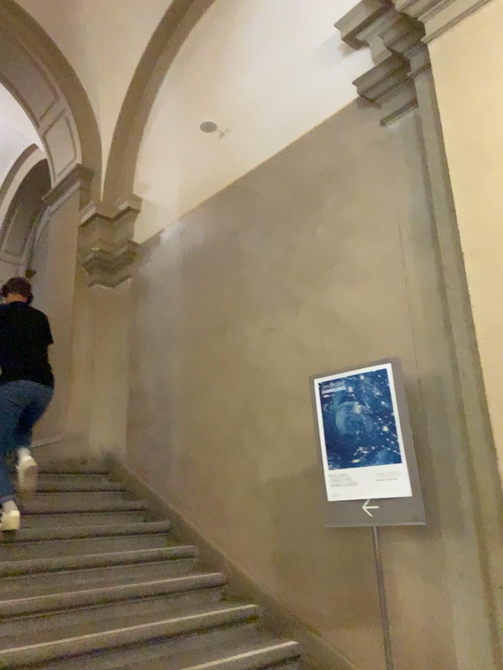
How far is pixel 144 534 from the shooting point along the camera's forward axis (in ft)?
12.5

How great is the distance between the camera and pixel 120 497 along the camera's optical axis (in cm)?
434

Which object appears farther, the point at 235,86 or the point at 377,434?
the point at 235,86

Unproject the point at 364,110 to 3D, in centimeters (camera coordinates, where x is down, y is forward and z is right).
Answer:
(-136, 339, 68)

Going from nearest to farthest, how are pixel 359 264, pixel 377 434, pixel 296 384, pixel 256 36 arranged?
1. pixel 377 434
2. pixel 359 264
3. pixel 296 384
4. pixel 256 36

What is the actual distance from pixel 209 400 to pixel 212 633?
1529mm

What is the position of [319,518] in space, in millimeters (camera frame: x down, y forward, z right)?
(1019, 3068, 369)

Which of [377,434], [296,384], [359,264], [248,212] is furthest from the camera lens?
[248,212]

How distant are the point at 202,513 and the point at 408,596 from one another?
1.69m

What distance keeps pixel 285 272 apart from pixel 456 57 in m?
1.60

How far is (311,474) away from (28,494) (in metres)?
2.04

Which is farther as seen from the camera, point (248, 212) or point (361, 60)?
point (248, 212)

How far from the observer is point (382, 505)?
2480 millimetres

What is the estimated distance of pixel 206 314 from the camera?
14.0 feet

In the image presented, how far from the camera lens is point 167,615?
3.07 meters

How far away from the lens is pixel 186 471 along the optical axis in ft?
13.6

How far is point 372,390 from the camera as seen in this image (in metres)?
2.59

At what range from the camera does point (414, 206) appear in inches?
117

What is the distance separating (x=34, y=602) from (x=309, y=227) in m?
2.66

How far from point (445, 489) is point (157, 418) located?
2537 mm

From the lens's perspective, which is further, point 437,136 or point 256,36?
point 256,36

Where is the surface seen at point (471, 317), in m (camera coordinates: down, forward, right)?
(-0.07, 2.29, 0.90)

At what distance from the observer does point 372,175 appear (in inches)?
129
